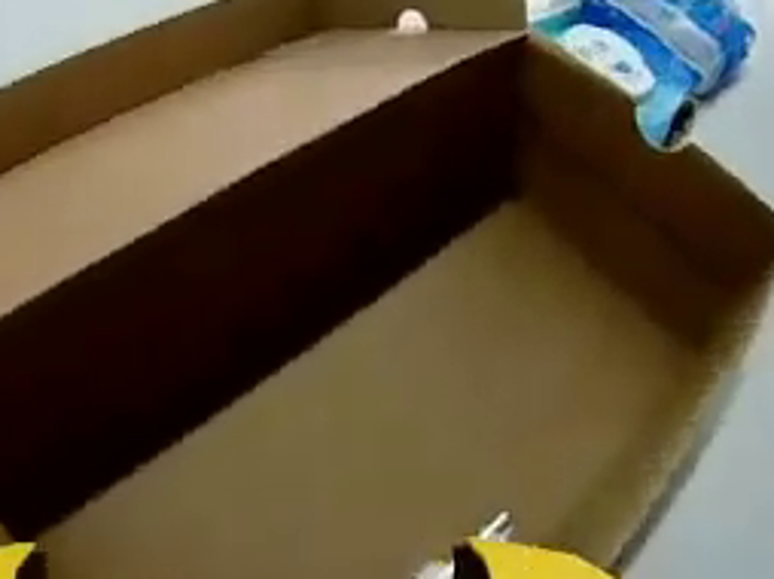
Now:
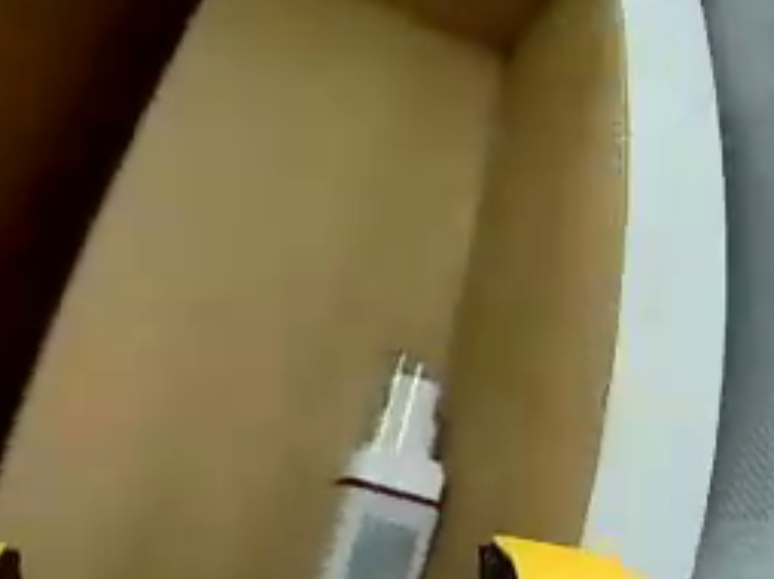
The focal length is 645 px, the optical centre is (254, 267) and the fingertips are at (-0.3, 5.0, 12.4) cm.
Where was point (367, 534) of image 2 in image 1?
out of view
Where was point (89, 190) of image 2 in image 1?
[300, 338]
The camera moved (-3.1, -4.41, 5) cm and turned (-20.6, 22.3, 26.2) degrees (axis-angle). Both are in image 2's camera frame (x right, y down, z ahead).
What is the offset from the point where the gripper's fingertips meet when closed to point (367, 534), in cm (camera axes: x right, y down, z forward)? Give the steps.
In image 1: out of view, so can't triangulate
Estimated depth ≈ 16.2 cm
Right of the camera ≈ 3.0 cm
Down from the camera ≈ 7.2 cm
From the fingertips = (right, down, depth) - fingertips = (3.0, 7.2, 16.2) - (-0.3, 5.0, 12.4) = (3.3, 2.2, 3.8) cm
If I closed now, would that point be between the fingertips? no
